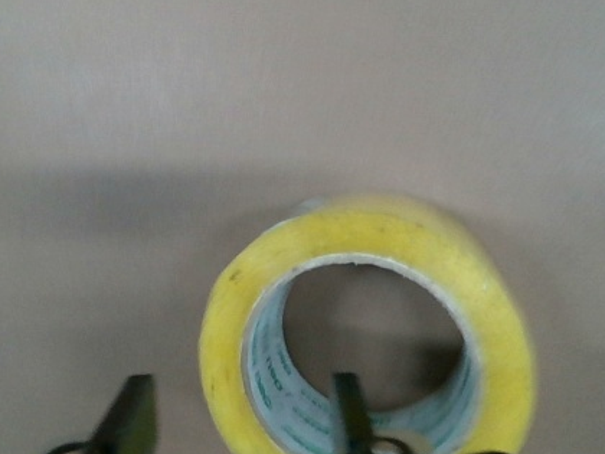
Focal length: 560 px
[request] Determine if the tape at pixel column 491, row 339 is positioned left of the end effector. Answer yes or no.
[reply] No.
